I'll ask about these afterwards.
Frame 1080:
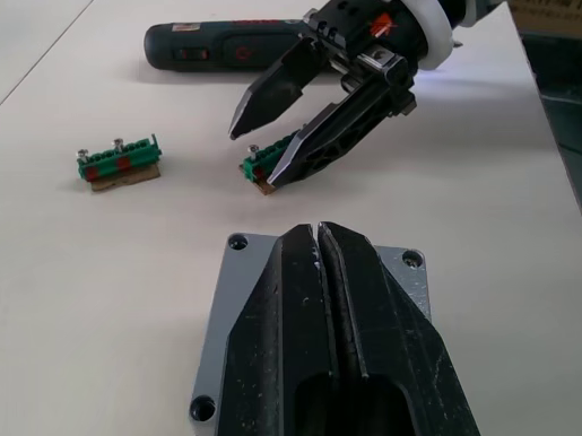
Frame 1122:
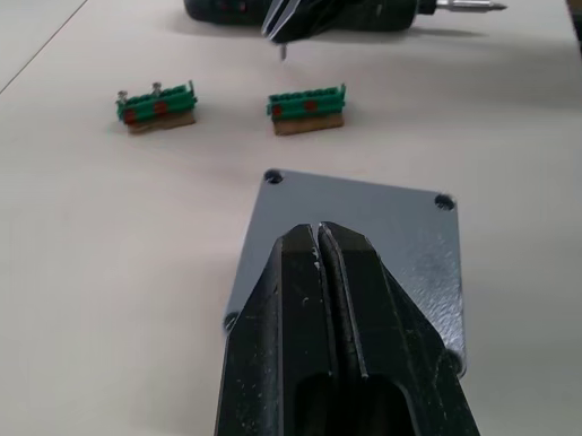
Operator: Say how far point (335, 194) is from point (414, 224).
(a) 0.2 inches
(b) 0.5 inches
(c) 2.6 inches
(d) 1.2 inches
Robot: (d)
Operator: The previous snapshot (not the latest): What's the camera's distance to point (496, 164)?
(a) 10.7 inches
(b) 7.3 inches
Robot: (a)
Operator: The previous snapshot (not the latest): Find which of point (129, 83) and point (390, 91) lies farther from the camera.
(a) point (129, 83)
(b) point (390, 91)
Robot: (a)
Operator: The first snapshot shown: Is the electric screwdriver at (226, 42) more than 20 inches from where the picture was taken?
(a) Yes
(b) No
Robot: (b)
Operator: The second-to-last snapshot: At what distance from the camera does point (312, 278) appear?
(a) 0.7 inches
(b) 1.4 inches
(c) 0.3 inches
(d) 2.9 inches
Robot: (d)
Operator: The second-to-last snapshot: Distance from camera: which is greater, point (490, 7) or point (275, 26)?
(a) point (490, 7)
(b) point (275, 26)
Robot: (b)
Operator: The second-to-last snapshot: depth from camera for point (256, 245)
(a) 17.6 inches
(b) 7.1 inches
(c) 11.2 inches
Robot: (b)
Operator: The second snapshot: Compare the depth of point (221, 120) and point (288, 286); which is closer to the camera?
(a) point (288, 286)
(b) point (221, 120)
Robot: (a)
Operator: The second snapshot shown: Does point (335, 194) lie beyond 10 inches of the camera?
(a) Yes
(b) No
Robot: (b)
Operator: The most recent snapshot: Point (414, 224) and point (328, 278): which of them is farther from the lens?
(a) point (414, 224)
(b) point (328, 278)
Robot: (a)
